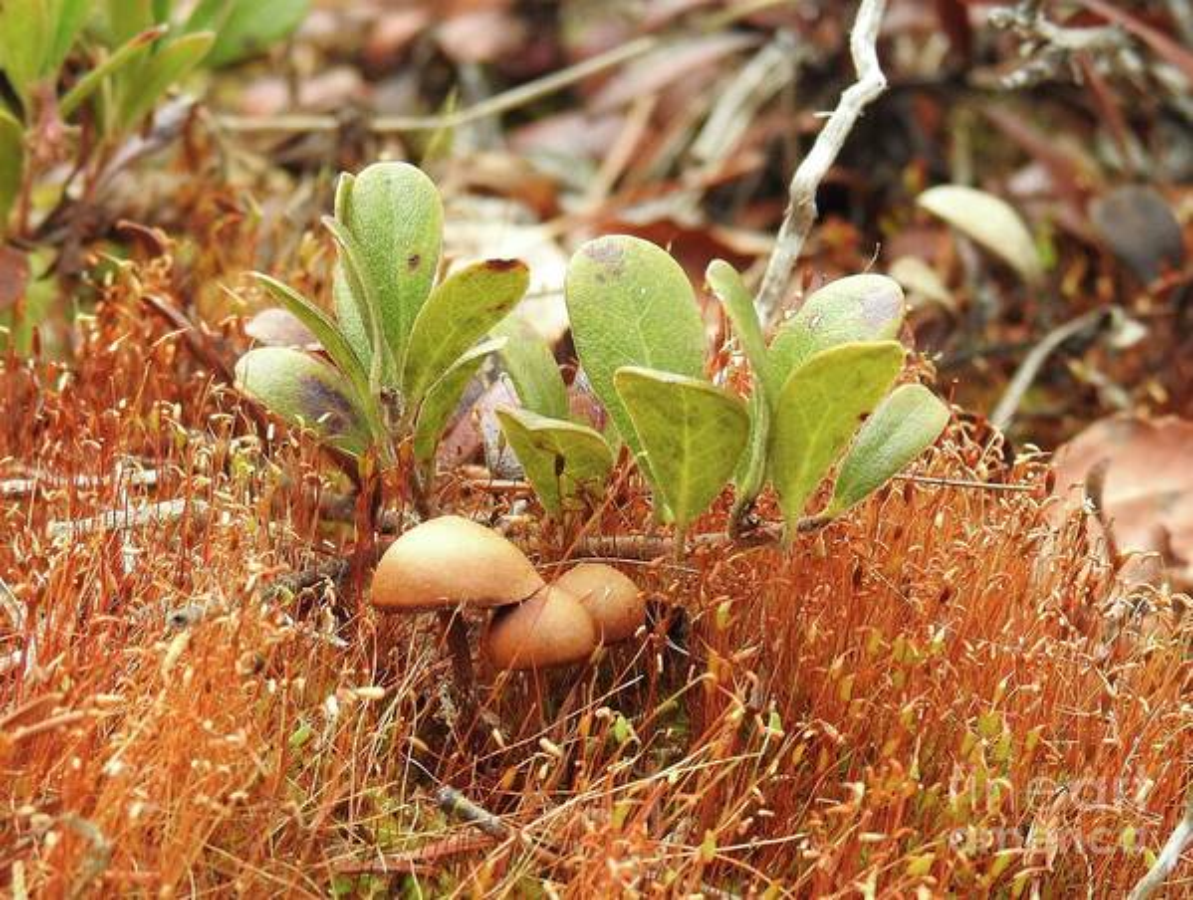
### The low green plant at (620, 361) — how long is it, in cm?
Approx. 6.0 centimetres

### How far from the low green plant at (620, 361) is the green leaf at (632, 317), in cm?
Approx. 0.4 centimetres

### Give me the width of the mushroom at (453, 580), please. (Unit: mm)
Approx. 15 millimetres

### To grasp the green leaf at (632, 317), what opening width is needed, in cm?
Approx. 1.1 centimetres

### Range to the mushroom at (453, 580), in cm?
Approx. 19.5 centimetres

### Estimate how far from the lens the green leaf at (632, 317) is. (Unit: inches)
Approx. 8.3 inches

